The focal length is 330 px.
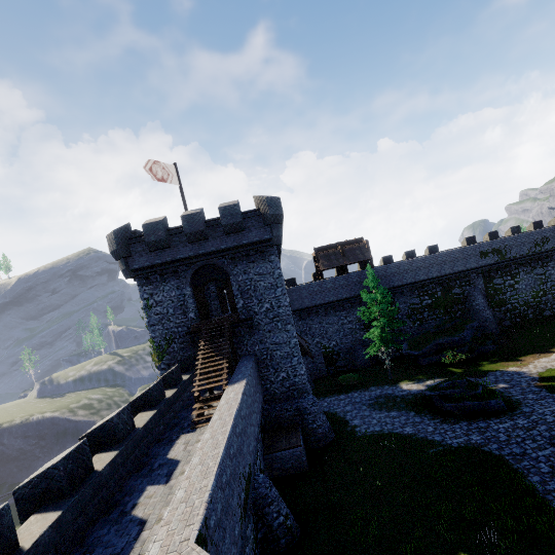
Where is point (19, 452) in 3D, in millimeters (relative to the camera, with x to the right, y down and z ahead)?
(-58765, 40111, 76791)

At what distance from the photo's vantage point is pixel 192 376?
829 inches

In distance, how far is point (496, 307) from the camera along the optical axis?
1450 inches

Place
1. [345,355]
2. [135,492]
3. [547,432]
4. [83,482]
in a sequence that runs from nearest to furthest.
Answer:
[83,482]
[135,492]
[547,432]
[345,355]

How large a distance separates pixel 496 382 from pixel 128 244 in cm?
2814

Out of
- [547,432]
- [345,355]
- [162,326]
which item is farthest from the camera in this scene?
[345,355]

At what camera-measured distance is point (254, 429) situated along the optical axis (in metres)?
15.4

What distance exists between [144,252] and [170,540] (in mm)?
18652

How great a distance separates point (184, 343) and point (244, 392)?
9.18 metres

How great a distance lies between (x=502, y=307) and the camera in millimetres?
36841

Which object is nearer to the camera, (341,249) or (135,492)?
(135,492)

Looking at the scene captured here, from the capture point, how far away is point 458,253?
36.4 meters

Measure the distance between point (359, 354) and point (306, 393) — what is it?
15.0 m

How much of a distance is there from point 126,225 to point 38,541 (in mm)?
18292

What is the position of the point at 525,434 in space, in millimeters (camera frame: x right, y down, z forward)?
(13159, 8318, 16561)

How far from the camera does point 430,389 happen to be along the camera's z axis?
72.8ft

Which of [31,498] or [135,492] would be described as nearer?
[31,498]

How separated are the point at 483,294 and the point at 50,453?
3726 inches

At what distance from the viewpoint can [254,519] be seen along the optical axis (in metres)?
13.3

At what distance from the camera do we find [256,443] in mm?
14898

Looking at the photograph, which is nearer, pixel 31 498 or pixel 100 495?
pixel 31 498

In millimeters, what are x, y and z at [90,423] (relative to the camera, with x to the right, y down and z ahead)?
(-44810, 35468, 80569)

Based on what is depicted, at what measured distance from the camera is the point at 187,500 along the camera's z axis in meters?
7.66
